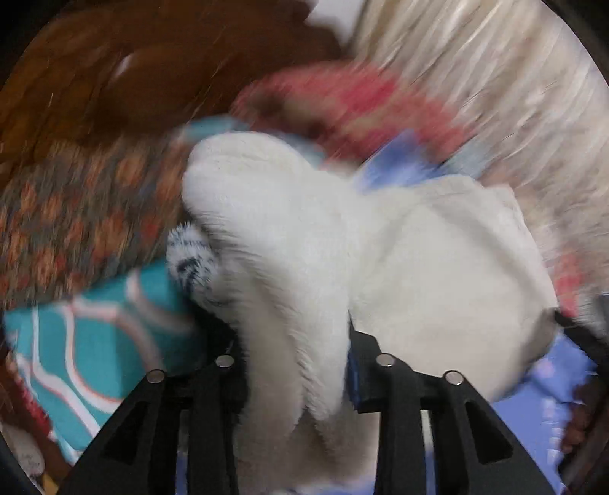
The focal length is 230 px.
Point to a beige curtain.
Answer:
(476,76)

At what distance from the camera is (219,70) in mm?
405

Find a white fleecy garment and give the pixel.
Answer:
(399, 267)

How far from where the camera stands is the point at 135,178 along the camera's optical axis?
0.212 m

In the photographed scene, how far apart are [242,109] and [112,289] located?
0.418 metres

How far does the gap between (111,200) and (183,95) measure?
35.4 centimetres

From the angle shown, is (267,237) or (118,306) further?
(118,306)

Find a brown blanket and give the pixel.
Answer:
(133, 68)

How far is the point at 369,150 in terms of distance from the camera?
1.270 feet

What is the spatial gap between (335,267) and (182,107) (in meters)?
0.536

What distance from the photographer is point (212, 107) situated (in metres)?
0.456

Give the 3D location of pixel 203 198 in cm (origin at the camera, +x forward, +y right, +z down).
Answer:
(9.1, -4.3, -2.6)

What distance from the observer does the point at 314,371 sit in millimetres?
79

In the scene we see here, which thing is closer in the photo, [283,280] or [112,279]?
[283,280]

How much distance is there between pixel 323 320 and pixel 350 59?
1.162 meters

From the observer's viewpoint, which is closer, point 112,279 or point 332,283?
point 332,283

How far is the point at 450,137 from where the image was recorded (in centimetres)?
44.3

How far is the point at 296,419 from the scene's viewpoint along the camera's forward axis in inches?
2.77

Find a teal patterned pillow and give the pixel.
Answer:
(94, 342)

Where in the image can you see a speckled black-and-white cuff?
[190, 262]

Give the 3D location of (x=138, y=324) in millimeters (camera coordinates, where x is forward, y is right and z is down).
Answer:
(167, -151, 60)

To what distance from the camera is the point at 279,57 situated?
519 millimetres
